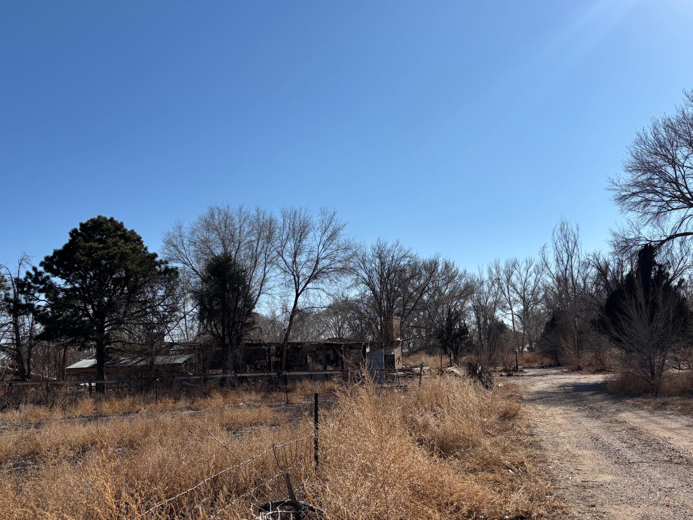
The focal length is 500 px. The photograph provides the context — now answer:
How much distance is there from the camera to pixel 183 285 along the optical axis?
31.5 meters

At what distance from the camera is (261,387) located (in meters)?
23.1

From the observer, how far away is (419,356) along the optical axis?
4922 cm

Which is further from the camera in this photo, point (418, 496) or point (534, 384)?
point (534, 384)

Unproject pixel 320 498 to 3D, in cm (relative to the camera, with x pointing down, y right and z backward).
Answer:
(209, -23, -430)

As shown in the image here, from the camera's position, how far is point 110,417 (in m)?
15.6

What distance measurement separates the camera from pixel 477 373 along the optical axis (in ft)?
64.4

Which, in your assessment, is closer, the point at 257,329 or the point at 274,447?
the point at 274,447

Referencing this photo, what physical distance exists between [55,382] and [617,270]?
95.7 ft

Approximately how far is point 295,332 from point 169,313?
491 inches

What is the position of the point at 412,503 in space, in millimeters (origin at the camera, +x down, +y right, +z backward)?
(2390, 643, -4770)

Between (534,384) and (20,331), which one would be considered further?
(20,331)

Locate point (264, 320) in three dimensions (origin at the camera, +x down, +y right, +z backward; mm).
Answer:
(6801, -8999, -55984)

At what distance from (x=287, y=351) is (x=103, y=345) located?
427 inches

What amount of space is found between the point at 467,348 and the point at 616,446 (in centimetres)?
3019

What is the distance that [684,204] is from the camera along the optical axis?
2321cm

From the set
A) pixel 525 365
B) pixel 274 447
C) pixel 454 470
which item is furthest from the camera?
pixel 525 365

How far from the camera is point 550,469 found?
7420 millimetres

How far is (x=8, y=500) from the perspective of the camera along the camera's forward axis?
4686 mm

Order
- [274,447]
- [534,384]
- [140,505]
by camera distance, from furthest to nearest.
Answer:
[534,384] > [274,447] > [140,505]

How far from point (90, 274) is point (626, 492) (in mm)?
26600

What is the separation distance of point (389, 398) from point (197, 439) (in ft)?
12.7

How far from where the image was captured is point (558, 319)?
50403mm
